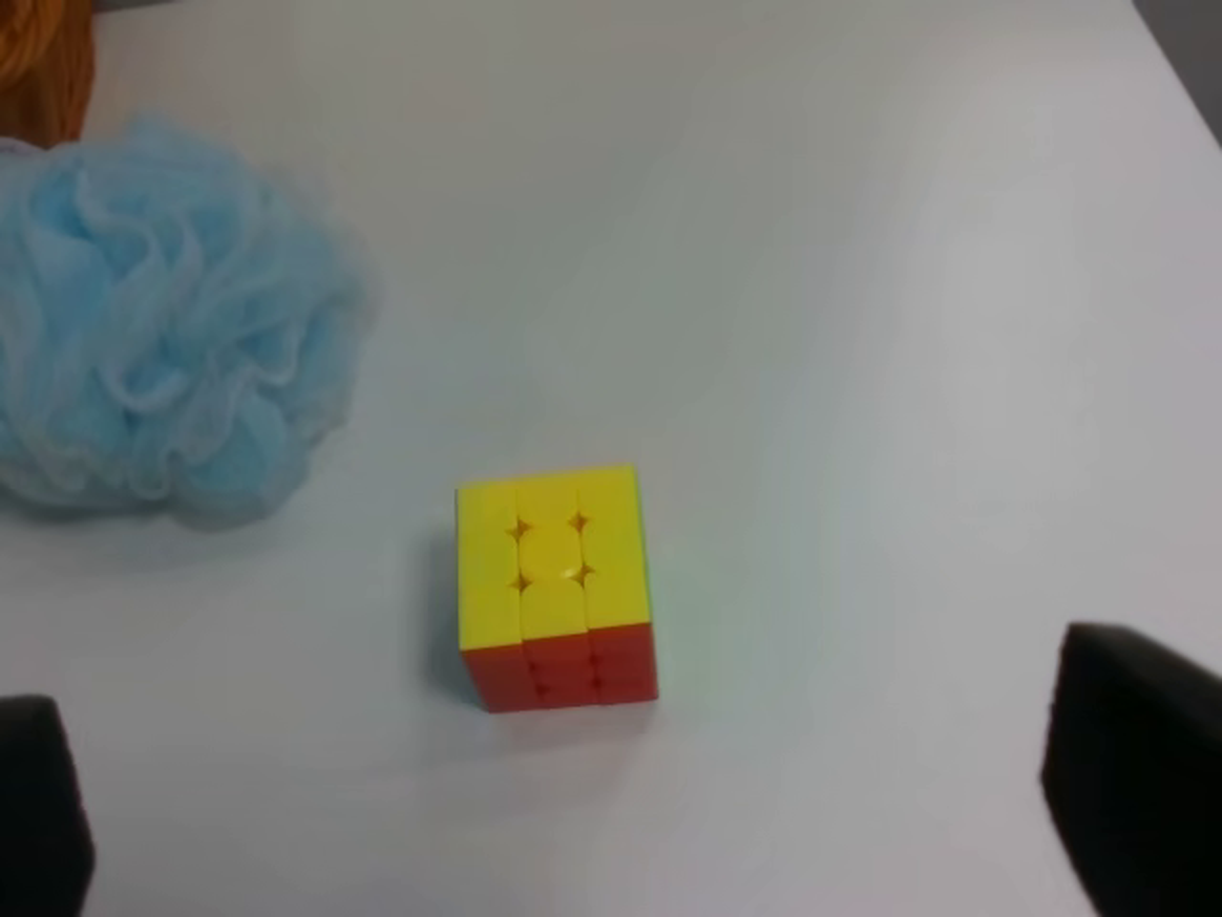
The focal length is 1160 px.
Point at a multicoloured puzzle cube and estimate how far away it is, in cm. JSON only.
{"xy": [554, 577], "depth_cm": 25.1}
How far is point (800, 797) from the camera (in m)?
0.27
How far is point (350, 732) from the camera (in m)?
0.28
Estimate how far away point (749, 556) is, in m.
0.29
